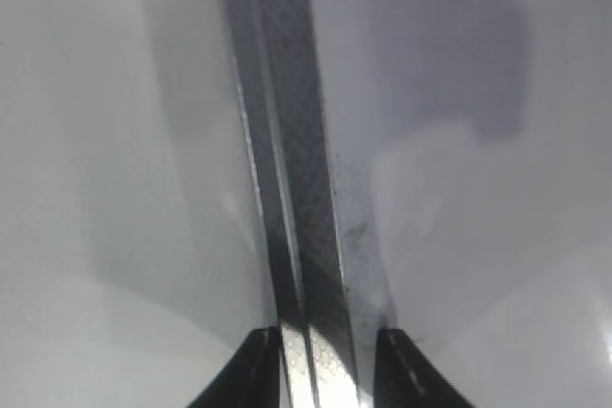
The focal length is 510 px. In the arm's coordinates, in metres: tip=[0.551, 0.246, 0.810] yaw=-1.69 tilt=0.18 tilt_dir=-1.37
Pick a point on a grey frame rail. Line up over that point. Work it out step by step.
Grey frame rail: pixel (314, 311)
Going straight down, the gripper lands at: (325, 356)
Offset right in the image ~ -0.002 m
Offset up in the image ~ 0.011 m
Image right, in the arm's axes = (cos(yaw), sin(yaw)) = (cos(-1.69), sin(-1.69)) = (-0.119, -0.993)
Image up, in the arm's axes = (-sin(yaw), cos(yaw)) = (0.993, -0.119)
Move = offset right * image right + offset up * image up = -0.002 * (-0.119, -0.993) + 0.011 * (0.993, -0.119) = (0.011, 0.001) m
Goal = tip + move = (0.551, 0.246) + (0.011, 0.001) = (0.562, 0.247) m
Distance to move = sqrt(0.011**2 + 0.001**2) = 0.011 m
Lined up already (within 0.02 m)? 0.011 < 0.02, so yes
